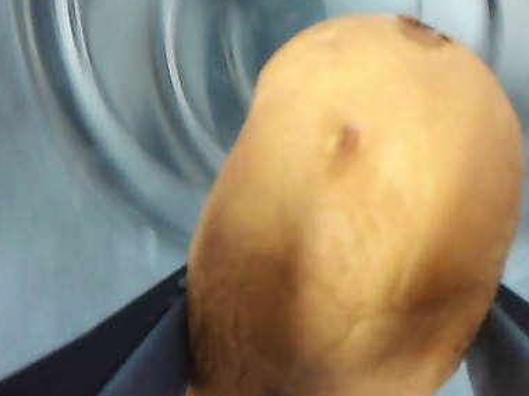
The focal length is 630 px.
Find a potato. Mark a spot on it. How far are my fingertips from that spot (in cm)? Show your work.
Where the fingertips would meet: at (338, 280), depth ≈ 13.4 cm
Potato: at (354, 236), depth ≈ 8.3 cm
Ahead = object depth − fingertip depth = 8.3 − 13.4 = -5.1 cm
Right of the fingertips ≈ 0.2 cm
Down from the fingertips ≈ -1.6 cm
Total distance = √(ahead² + right² + down²) = √((-5.1)² + 0.2² + (-1.6)²) = 5.3 cm
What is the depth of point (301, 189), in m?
0.086
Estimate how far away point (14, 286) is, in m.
0.364
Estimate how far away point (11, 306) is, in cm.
36.3
